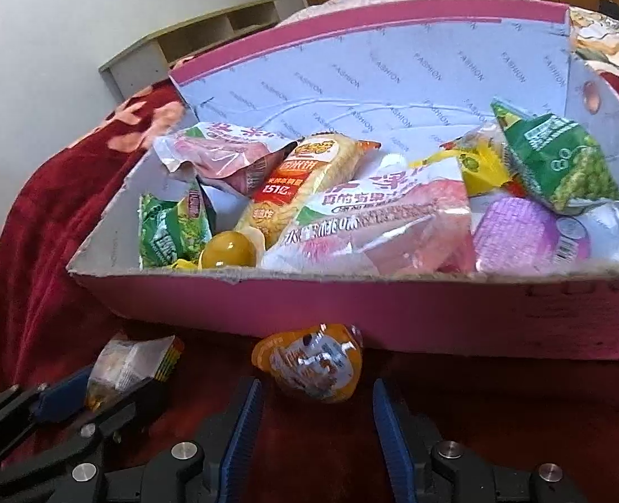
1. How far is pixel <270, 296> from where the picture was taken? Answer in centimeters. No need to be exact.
10 centimeters.
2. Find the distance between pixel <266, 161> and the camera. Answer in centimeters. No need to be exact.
18 centimeters.
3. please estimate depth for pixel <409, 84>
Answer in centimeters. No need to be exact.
20 centimeters.
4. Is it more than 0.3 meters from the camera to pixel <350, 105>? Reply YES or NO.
NO.
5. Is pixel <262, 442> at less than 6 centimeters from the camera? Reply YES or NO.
NO.
